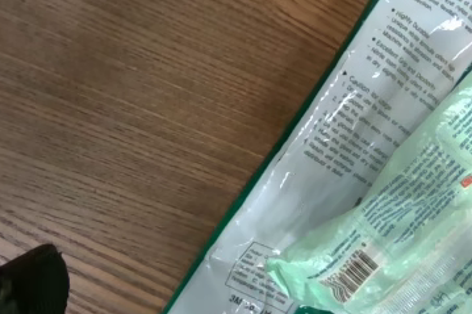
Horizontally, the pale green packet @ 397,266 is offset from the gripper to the right.
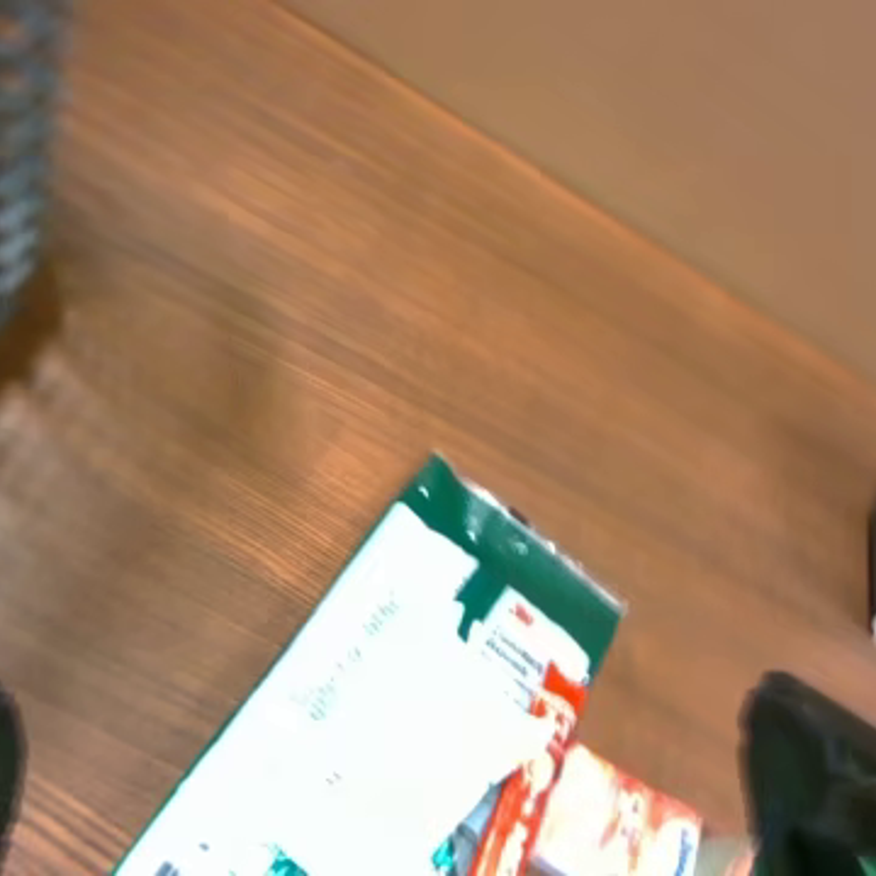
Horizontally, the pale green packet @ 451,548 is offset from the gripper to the right.
